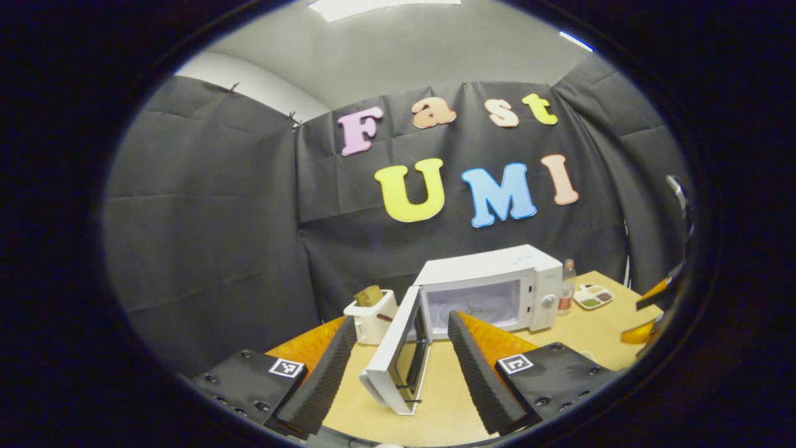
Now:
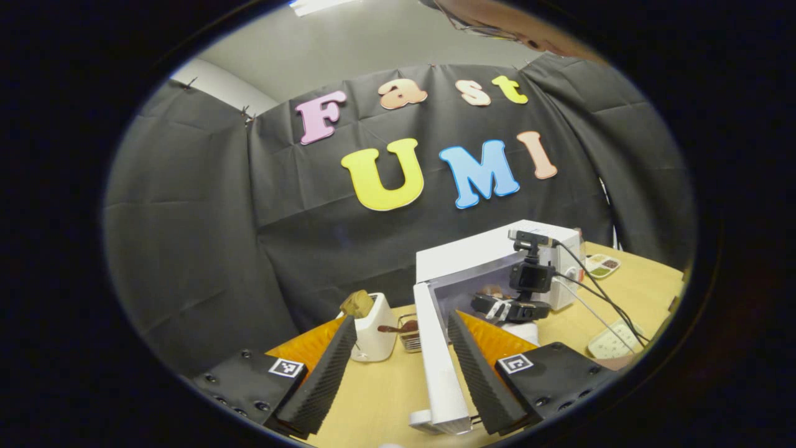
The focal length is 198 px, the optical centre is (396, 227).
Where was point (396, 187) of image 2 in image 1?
[419, 202]
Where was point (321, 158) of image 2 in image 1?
[358, 170]
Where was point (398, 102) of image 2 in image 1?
[428, 122]
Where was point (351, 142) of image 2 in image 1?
[384, 157]
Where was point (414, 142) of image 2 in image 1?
[440, 162]
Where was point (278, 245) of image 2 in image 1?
[315, 240]
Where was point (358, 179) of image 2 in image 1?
[387, 192]
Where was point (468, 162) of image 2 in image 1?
[488, 184]
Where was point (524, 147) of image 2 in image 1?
[547, 171]
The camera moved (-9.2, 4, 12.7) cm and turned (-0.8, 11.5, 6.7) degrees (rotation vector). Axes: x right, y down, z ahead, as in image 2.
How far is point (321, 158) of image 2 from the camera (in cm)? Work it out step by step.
In image 1: (358, 170)
Lens distortion: too large to triangulate
Estimated depth ≈ 83.4 cm
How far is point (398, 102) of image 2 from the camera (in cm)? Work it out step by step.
In image 1: (428, 122)
Lens distortion: too large to triangulate
Estimated depth ≈ 86.2 cm
